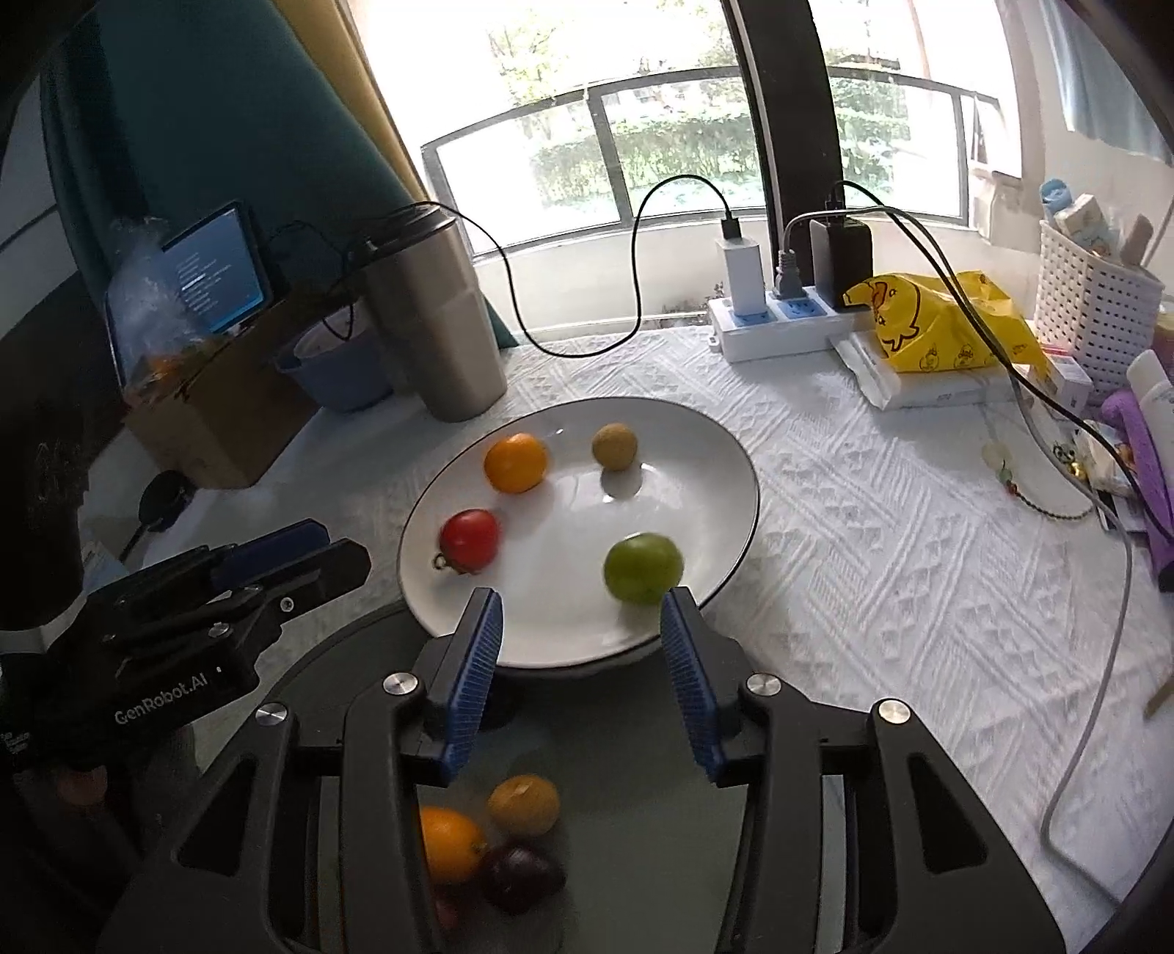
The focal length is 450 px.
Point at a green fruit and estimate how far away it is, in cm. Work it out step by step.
Location: (643, 567)
Edges: (614, 598), (670, 539)
Span in the image = √((670 − 614)² + (598 − 539)²) = 81 px
Physical span ≈ 3.3 cm
Depth = focal length × physical span / span in the image = 450 × 3.3 / 81 = 18.3 cm
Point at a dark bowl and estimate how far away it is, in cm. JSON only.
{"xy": [353, 646], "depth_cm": 21.3}
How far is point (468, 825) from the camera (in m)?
0.12
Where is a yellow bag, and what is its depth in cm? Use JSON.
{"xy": [947, 323], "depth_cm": 19.0}
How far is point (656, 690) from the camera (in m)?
0.16
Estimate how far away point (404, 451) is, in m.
0.35
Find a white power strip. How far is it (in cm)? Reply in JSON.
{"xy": [778, 323], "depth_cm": 29.5}
